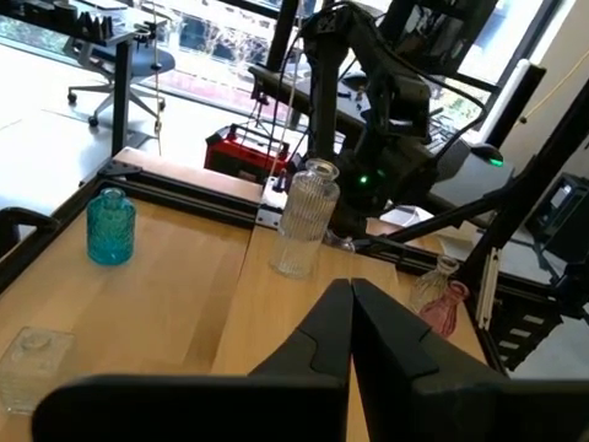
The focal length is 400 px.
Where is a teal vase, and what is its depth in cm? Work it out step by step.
Location: (111, 227)
Edges: (111, 187), (111, 265)
Size in the image = 265 - 187 = 78 px
True size: about 11.6 cm
Depth = focal length * true size / size in the image = 400 * 11.6 / 78 = 59.5 cm
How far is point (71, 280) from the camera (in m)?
0.538
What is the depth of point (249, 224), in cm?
75.2
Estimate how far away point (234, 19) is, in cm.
303.4
